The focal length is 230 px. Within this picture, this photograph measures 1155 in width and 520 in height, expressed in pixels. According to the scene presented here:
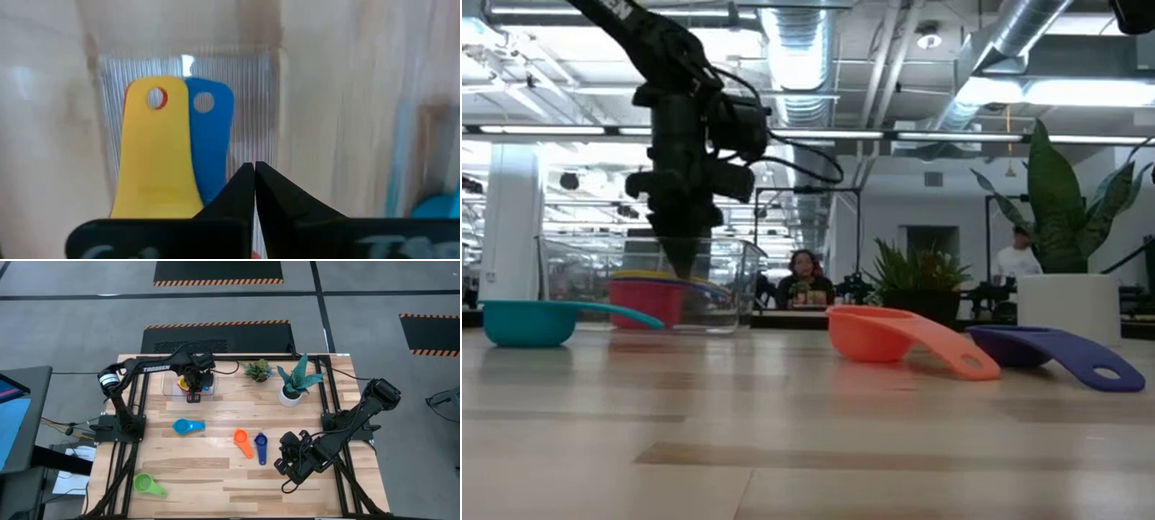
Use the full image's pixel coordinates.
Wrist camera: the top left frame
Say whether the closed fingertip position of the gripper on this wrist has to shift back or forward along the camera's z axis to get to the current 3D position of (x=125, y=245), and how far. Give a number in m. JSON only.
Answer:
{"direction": "back", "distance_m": 0.074}

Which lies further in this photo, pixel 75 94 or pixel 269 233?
pixel 75 94

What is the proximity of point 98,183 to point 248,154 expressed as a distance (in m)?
0.114

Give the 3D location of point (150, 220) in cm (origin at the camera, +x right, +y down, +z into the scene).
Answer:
(-1.3, 1.4, 3.6)

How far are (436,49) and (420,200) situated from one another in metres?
0.112

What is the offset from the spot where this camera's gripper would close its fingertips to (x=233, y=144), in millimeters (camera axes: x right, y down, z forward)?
(-9, -10, 58)

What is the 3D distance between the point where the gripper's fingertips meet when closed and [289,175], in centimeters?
7.4

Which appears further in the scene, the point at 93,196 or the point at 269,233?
the point at 93,196

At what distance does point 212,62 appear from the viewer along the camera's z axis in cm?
15.4

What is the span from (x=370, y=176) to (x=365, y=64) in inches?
3.27

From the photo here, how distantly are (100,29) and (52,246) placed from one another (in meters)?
0.173

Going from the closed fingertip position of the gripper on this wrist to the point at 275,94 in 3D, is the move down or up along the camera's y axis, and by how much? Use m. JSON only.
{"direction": "up", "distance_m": 0.045}

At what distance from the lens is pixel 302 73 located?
157 millimetres

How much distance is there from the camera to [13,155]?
0.167 metres

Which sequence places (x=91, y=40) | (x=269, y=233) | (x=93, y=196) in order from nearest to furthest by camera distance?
(x=269, y=233)
(x=91, y=40)
(x=93, y=196)

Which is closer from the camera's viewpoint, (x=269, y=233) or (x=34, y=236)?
(x=269, y=233)

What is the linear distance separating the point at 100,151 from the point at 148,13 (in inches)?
3.98

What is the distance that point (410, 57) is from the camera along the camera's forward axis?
0.509 feet

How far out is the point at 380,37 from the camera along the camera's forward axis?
0.152 meters

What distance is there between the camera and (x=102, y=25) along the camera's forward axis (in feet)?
0.483

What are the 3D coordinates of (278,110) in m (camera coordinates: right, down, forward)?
(0.032, -0.015, 0.162)

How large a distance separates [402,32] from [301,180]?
0.120 metres

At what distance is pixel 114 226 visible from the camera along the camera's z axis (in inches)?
1.38

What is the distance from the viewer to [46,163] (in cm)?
16.9

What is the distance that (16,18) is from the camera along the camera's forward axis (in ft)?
0.476

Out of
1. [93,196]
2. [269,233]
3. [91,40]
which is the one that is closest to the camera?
[269,233]

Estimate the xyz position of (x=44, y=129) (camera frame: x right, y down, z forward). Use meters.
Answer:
(-0.132, -0.002, 0.163)
